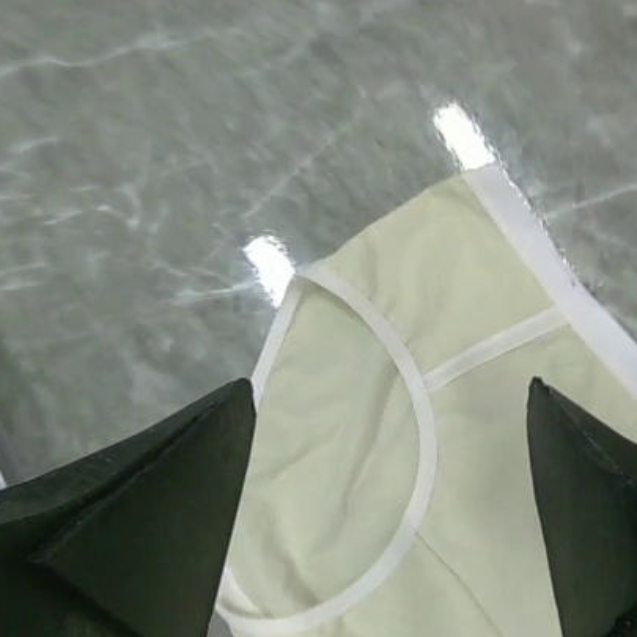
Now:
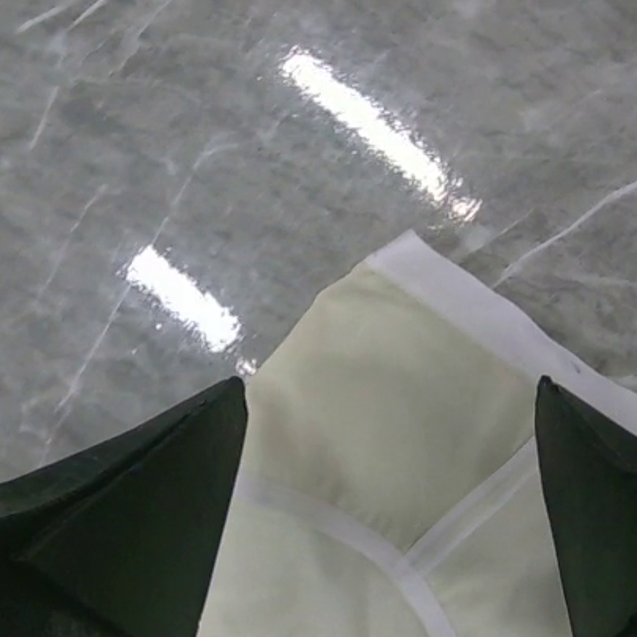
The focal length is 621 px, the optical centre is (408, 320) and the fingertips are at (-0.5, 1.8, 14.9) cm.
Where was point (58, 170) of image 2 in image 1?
[297, 79]
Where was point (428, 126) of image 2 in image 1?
[527, 112]
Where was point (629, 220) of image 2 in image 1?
out of view
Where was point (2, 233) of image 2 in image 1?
[249, 105]
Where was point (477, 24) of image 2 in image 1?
[578, 59]
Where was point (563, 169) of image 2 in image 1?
[605, 161]
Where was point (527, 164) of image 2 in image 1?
[583, 151]
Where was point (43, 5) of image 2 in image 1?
out of view
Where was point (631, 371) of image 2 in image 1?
[612, 303]
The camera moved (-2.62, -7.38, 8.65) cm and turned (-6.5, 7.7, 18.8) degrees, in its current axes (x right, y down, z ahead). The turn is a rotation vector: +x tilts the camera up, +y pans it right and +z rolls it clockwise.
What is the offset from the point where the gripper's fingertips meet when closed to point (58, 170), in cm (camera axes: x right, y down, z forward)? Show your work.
In image 1: (297, 79)
Lens distortion: small
With the camera's turn undone = (297, 79) rotated by (6.5, -7.7, -18.8) degrees = (110, 51)
Disparity in y = 51 - 170 = -119 px
Pixels from centre = 51 - 320 = -269 px
Depth = (focal length * move down - pixels from centre * move ahead) / disparity = (621 * (-7.38) - (-269) * 8.65) / (-119) = (-4582.98 - (-2326.85)) / (-119) = -2256.13 / (-119) = 19.0 cm
Right of the camera ≈ -10.9 cm
Down from the camera ≈ -4.6 cm
From the fingertips = (right, down, depth) - fingertips = (-10.9, -4.6, 19.0) - (-0.5, 1.8, 14.9) = (-10.4, -6.4, 4.1) cm
If I closed now, would that point be between the fingertips? no
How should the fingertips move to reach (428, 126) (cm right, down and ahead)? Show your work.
In image 1: (527, 112)
Lens distortion: small
With the camera's turn undone = (527, 112) rotated by (6.5, -7.7, -18.8) degrees = (360, 19)
Disparity in y = 19 - 126 = -107 px
Pixels from centre = 19 - 320 = -301 px
Depth = (focal length * move down - pixels from centre * move ahead) / disparity = (621 * (-7.38) - (-301) * 8.65) / (-107) = (-4582.98 - (-2603.65)) / (-107) = -1979.33 / (-107) = 18.5 cm
Right of the camera = (x - centre x) * depth / focal length = (428 - 408) * 18.5 / 621 = 0.6 cm
Down from the camera = (y - centre y) * depth / focal length = (126 - 320) * 18.5 / 621 = -5.8 cm
From the fingertips = (right, down, depth) - fingertips = (0.6, -5.8, 18.5) - (-0.5, 1.8, 14.9) = (1.1, -7.6, 3.6) cm
If I closed now, would that point be between the fingertips? no
